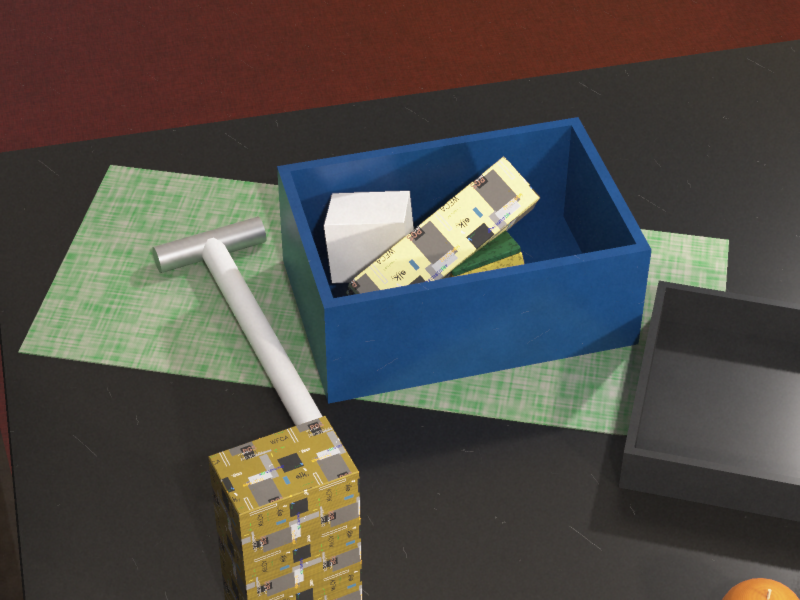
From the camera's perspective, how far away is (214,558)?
55.30 inches

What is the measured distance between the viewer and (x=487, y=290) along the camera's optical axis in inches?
58.42

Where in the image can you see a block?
[364,229]

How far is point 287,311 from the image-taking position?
161.7cm

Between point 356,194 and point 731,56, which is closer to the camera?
point 356,194

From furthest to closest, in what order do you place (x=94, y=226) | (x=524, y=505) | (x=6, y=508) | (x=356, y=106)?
(x=6, y=508), (x=356, y=106), (x=94, y=226), (x=524, y=505)

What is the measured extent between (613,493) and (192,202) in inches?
21.85

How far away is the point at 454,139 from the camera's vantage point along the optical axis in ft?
5.30

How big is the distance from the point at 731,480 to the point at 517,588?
20.5 cm

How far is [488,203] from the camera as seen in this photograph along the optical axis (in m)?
1.54

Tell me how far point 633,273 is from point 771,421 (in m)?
0.18

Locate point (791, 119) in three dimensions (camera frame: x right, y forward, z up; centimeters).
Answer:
(42.8, 183.8, 19.7)

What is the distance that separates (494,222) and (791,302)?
0.29 metres

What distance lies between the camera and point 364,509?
1443 mm

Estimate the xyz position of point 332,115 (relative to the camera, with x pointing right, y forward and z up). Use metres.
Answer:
(-0.074, 1.843, 0.202)

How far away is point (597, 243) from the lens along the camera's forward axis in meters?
1.62

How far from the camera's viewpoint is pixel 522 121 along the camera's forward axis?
183.5 centimetres

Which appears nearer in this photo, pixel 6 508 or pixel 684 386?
pixel 684 386

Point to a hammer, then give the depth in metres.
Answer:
(242, 303), 1.589 metres
